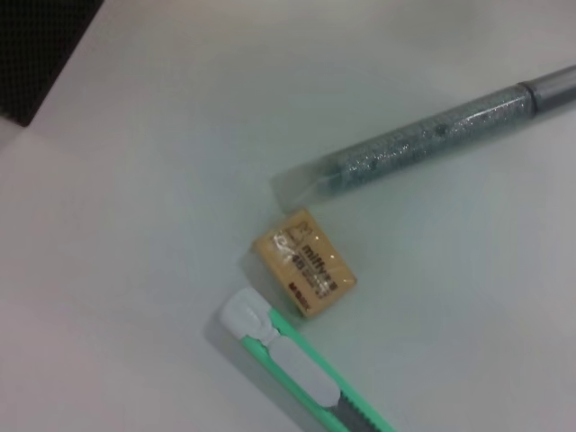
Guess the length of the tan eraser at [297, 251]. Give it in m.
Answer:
0.031 m.
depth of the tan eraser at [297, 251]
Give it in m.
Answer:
0.184 m.
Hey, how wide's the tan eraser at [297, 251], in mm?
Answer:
22 mm.
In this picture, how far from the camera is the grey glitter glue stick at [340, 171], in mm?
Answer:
190 mm.
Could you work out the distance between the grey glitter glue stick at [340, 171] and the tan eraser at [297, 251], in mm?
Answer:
32 mm.
